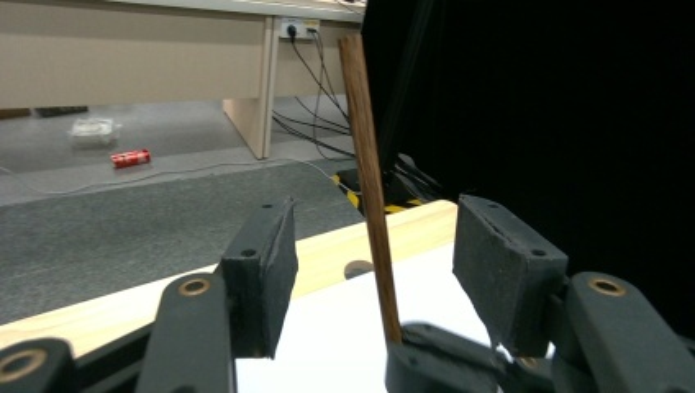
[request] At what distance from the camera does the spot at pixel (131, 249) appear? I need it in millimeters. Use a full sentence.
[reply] Relative to the camera, the spot at pixel (131, 249) sits at a depth of 1205 millimeters.
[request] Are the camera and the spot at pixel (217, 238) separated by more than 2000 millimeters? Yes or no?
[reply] no
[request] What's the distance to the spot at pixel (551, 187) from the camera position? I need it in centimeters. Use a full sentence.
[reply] The spot at pixel (551, 187) lies at roughly 113.0 centimeters from the camera.
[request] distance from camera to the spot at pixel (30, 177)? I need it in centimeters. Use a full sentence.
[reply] The spot at pixel (30, 177) has a depth from the camera of 137.8 centimeters.
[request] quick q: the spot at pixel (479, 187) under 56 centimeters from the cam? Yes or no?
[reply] no
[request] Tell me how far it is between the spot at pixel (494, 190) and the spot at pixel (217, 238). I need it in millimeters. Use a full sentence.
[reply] The actual distance between the spot at pixel (494, 190) and the spot at pixel (217, 238) is close to 1048 millimeters.
